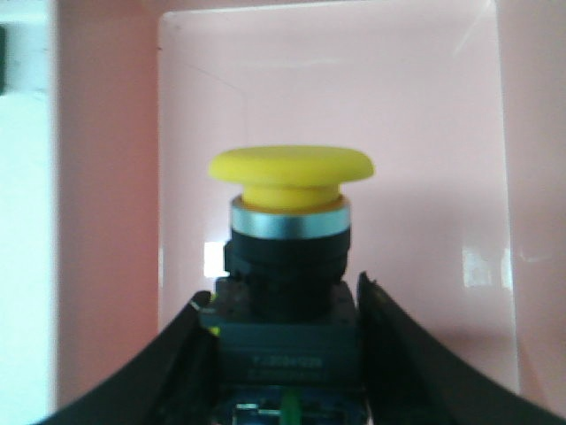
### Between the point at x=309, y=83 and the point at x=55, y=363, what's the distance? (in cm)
Roughly 20.6 cm

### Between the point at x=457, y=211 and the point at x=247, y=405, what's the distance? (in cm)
Roughly 21.0 cm

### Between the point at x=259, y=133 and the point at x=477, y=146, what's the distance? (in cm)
Roughly 13.4 cm

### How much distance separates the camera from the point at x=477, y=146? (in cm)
Roughly 26.7 cm

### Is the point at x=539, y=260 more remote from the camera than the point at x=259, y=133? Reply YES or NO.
NO

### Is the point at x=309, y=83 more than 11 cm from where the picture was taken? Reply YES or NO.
YES

